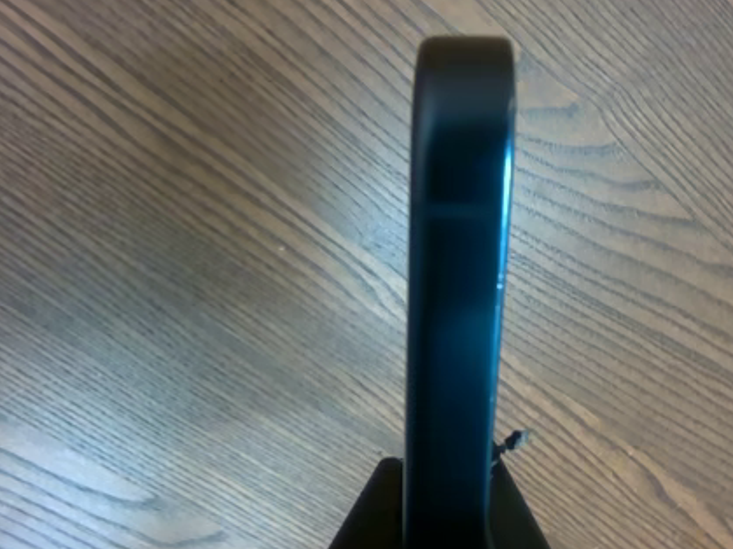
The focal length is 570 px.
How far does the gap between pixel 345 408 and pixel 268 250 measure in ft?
0.294

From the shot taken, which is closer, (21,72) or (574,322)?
(21,72)

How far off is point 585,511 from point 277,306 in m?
0.218

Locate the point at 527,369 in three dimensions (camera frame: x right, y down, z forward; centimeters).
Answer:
(8.7, 5.2, 30.1)

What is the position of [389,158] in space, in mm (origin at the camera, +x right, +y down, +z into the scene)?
(11, -55, 269)

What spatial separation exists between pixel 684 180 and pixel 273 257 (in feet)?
0.713

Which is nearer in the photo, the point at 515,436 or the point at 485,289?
the point at 485,289

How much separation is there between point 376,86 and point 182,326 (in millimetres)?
144

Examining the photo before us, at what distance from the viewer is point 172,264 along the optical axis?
0.269m

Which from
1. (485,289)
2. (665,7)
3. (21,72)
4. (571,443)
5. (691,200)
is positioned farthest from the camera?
(571,443)

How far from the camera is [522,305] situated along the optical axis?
0.293 m

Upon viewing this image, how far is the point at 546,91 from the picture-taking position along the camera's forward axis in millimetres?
271

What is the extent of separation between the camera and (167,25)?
0.816ft

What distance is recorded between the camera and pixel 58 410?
277 millimetres

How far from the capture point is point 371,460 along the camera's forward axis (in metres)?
0.301

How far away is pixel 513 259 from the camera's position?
0.939 ft

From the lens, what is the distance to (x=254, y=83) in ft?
0.843

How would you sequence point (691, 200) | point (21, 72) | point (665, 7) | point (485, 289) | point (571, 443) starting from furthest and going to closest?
point (571, 443) > point (691, 200) > point (665, 7) > point (21, 72) > point (485, 289)

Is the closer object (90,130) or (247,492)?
(90,130)

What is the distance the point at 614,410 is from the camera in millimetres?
312

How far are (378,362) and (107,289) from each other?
0.131 m

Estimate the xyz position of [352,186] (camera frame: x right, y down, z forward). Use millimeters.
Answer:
(-6, -41, 270)

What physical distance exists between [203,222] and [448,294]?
0.736 ft
